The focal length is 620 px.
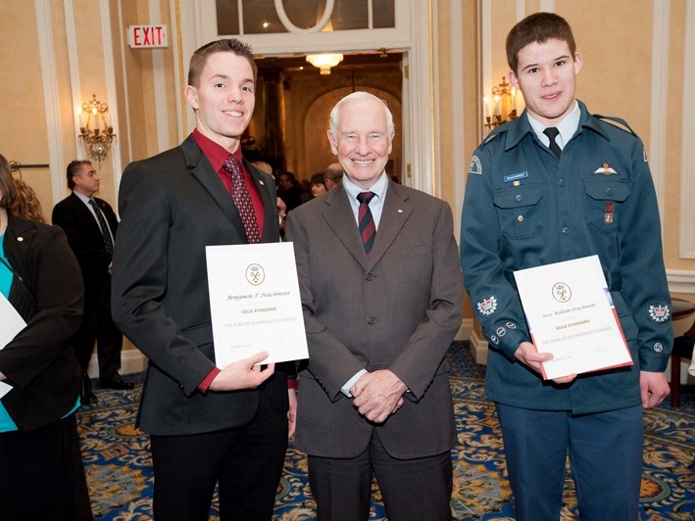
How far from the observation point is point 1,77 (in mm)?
5209

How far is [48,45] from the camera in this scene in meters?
5.15

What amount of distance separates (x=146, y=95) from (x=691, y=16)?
177 inches

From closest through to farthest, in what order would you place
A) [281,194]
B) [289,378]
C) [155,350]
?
[155,350] → [289,378] → [281,194]

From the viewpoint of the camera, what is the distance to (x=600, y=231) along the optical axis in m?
1.70

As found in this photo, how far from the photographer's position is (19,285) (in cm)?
180

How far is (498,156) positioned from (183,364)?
104 cm

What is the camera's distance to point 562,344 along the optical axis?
1.58 meters

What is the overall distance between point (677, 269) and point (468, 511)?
2.78 metres

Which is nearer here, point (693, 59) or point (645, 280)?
point (645, 280)

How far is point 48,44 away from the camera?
5151 millimetres

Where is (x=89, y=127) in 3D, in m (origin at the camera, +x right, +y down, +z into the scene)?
(-2.12, -1.09, 5.14)

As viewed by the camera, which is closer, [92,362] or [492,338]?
[492,338]

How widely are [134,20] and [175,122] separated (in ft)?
3.19

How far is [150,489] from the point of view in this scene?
125 inches

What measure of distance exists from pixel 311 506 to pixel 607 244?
190 centimetres

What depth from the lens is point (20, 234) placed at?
73.0 inches

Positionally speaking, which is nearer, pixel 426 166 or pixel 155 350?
pixel 155 350

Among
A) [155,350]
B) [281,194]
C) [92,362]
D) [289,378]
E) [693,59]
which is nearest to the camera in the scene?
[155,350]

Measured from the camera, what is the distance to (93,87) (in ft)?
16.9

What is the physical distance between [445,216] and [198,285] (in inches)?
28.9

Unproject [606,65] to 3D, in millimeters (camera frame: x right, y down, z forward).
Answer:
(1893, -1430, 4542)

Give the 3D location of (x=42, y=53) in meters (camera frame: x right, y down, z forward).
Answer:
(-2.51, -1.71, 5.15)
